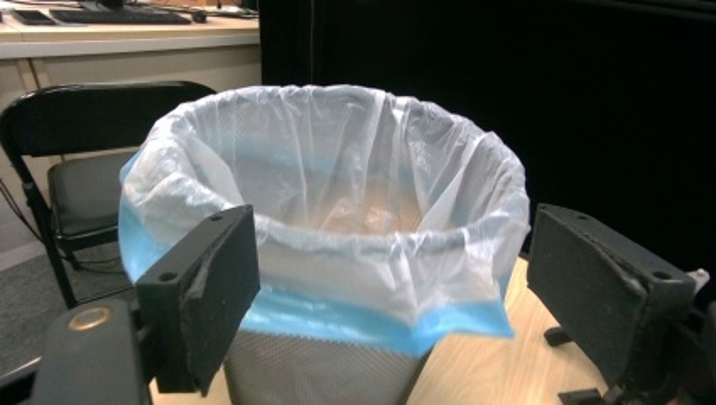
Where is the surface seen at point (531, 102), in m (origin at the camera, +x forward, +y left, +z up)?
(1.111, -0.526, 0.307)

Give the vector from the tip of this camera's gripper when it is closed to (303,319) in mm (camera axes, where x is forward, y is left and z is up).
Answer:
(48, 34, -44)

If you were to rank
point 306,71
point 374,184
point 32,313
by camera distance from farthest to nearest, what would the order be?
point 306,71, point 32,313, point 374,184

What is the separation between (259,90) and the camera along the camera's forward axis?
0.312 m

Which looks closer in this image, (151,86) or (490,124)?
(151,86)

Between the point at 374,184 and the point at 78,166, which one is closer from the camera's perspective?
the point at 374,184

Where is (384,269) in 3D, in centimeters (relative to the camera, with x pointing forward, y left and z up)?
(15.2, -1.1, -2.8)

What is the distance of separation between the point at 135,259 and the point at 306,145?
7.72 inches

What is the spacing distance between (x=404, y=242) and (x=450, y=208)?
0.149m

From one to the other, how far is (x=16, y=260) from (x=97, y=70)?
73.4 centimetres

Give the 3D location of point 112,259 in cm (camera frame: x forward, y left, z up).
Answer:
(132.8, 89.8, -20.6)

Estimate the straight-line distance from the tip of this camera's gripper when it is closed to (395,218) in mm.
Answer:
255

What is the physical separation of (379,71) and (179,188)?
134.9 centimetres

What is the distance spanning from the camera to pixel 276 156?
343 millimetres

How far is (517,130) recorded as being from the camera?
3.826 ft

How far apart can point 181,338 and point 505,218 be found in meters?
0.166

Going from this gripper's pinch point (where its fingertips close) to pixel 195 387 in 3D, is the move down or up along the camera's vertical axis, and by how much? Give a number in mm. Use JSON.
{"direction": "down", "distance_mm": 27}

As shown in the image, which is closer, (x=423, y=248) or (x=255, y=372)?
(x=423, y=248)

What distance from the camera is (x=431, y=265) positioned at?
16.5 centimetres

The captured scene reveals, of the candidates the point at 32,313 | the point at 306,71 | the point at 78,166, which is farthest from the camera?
the point at 306,71

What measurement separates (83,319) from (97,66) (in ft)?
4.945

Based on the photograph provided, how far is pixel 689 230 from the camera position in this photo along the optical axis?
97.0 cm

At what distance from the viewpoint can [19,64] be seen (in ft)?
3.485

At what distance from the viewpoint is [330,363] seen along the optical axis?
0.754 feet

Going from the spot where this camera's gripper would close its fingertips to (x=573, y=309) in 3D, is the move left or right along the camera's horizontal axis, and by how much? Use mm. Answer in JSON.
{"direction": "right", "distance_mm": 40}

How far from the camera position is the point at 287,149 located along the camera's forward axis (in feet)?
1.135

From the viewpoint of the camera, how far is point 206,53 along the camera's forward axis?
152.6 centimetres
